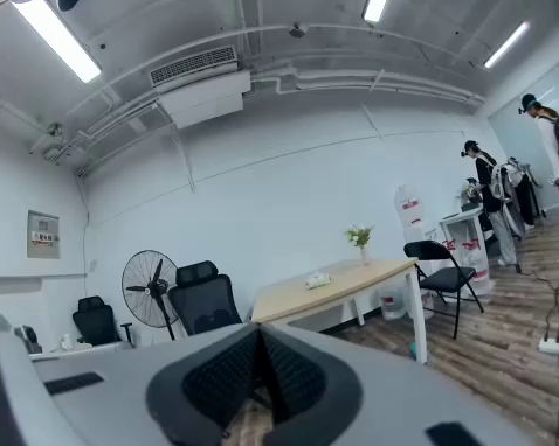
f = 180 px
The spot at (x=270, y=122) is it farther from camera than the spot at (x=322, y=276)? (yes/no)
yes
Is the spot at (x=212, y=106) in excess of 70cm from the lens? (yes/no)
yes
Say which is more distant from the camera: the spot at (x=213, y=138) or the spot at (x=178, y=321).
the spot at (x=213, y=138)
